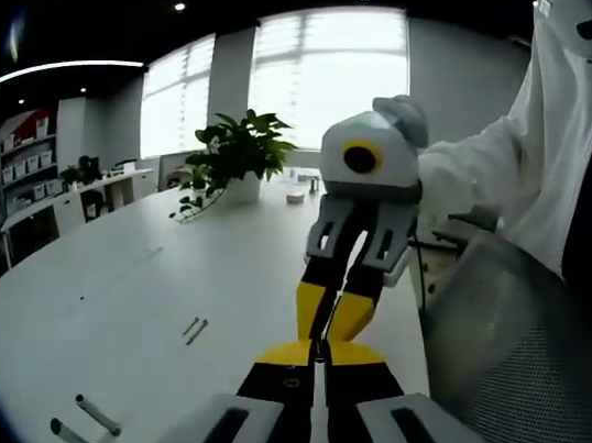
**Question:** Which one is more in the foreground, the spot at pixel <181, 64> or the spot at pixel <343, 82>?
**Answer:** spot at pixel <343, 82>

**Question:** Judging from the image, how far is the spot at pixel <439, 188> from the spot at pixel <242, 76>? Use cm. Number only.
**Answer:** 289

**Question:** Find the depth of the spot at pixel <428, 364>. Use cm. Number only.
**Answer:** 23

